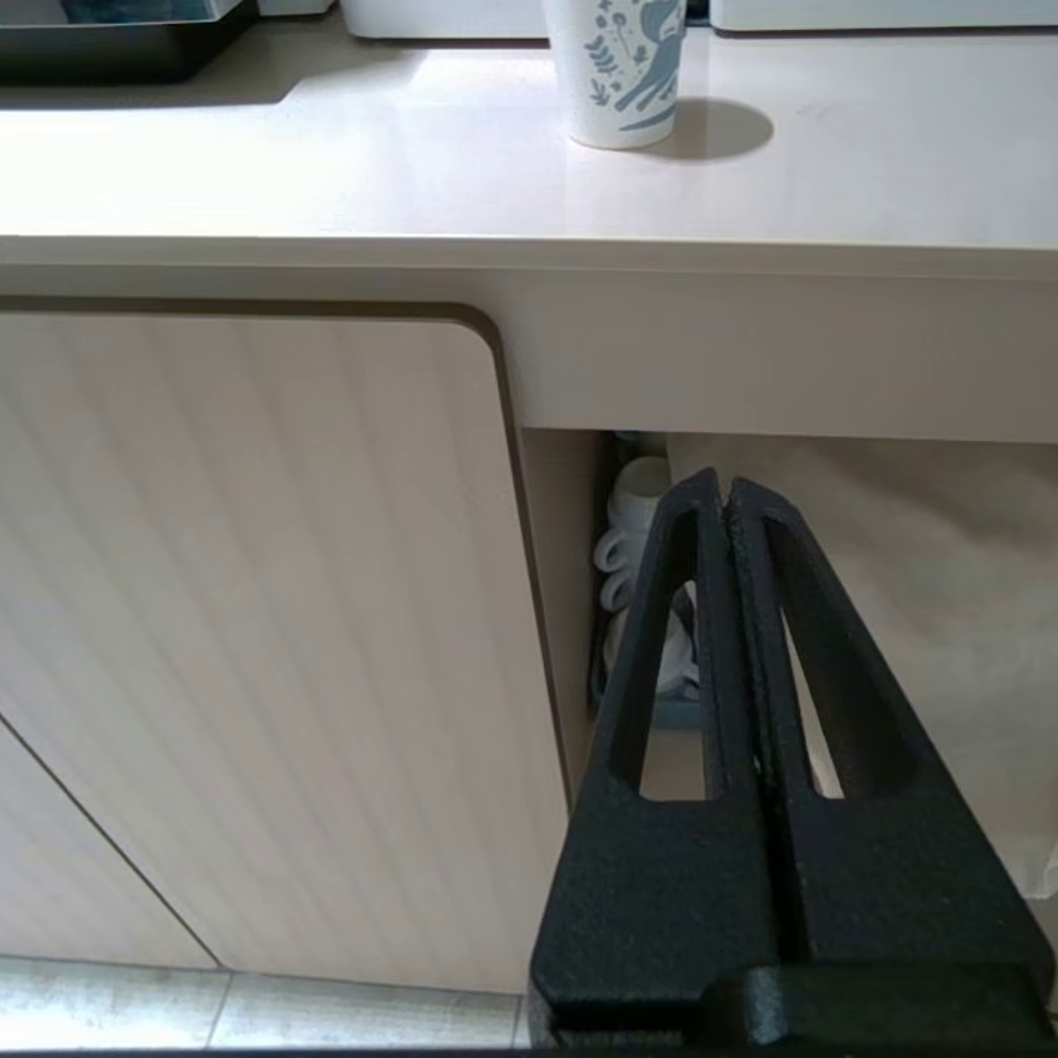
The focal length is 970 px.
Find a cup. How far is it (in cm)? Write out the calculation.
Position in the image: (602, 109)
Edge pixels: (558, 74), (677, 74)
Apparent span = 677 - 558 = 119 px
Real span ≈ 5.5 cm
Depth = focal length × real span / apparent span = 970 × 5.5 / 119 = 44.8 cm
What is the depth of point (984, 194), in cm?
42.3
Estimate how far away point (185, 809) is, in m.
0.779
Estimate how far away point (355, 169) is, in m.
0.455
